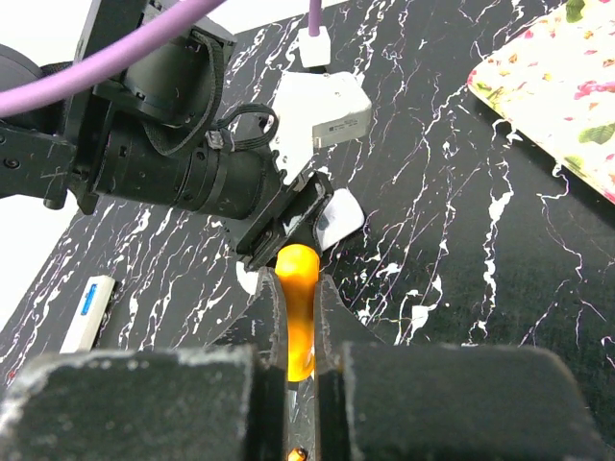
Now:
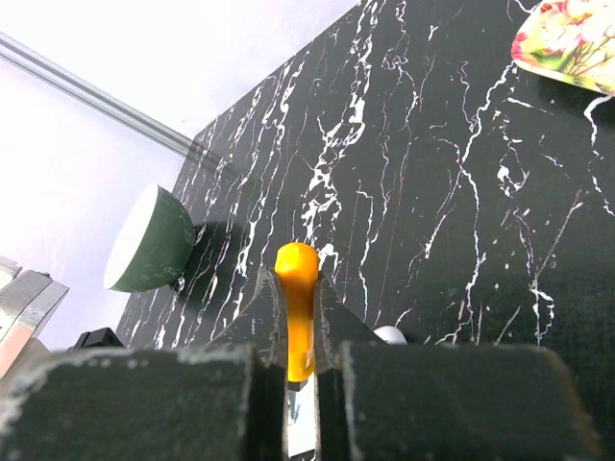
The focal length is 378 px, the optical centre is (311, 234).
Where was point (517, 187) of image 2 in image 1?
[451, 155]
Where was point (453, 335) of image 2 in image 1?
[401, 224]
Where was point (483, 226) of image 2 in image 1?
[430, 171]
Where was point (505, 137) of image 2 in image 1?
[452, 126]
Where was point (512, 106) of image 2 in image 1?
[459, 110]
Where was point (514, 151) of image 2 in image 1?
[454, 135]
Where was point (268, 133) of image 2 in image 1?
[272, 73]
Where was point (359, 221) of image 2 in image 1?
[350, 156]
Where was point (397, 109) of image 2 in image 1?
[388, 89]
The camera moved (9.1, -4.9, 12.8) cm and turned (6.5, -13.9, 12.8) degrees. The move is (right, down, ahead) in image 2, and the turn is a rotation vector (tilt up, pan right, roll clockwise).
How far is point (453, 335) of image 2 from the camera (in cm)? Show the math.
Match in image 1: (401, 224)
Lens distortion: small
Without the rotation = (401, 224) rotated by (-6.5, 13.9, -12.8) degrees = (505, 235)
Parallax in y = 235 - 335 = -100 px
Pixels from centre = 235 - 234 = 1 px
Depth = (focal length * move down - pixels from centre * move ahead) / parallax = (378 * (-4.9) - 1 * 12.8) / (-100) = (-1852.2 - 12.8) / (-100) = -1865 / (-100) = 18.6 cm
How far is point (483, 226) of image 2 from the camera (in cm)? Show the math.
Match in image 1: (430, 171)
Lens distortion: small
Without the rotation = (430, 171) rotated by (-6.5, 13.9, -12.8) degrees = (523, 172)
Parallax in y = 172 - 226 = -54 px
Pixels from centre = 172 - 234 = -62 px
Depth = (focal length * move down - pixels from centre * move ahead) / parallax = (378 * (-4.9) - (-62) * 12.8) / (-54) = (-1852.2 - (-793.6)) / (-54) = -1058.6 / (-54) = 19.6 cm
